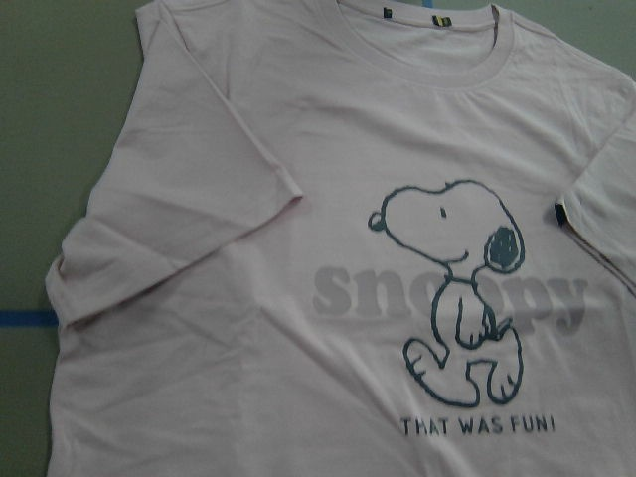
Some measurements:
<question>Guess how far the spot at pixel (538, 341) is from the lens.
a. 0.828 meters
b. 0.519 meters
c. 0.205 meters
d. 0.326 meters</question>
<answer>d. 0.326 meters</answer>
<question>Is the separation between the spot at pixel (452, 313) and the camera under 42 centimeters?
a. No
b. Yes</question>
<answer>b. Yes</answer>
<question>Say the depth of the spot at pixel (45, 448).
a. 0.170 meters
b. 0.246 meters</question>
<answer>b. 0.246 meters</answer>
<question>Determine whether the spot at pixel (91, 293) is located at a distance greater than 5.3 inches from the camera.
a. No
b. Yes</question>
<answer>b. Yes</answer>
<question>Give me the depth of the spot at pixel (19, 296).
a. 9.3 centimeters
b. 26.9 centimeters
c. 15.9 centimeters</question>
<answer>b. 26.9 centimeters</answer>
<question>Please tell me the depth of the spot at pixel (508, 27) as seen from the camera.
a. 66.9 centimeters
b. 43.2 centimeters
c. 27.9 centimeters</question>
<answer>b. 43.2 centimeters</answer>
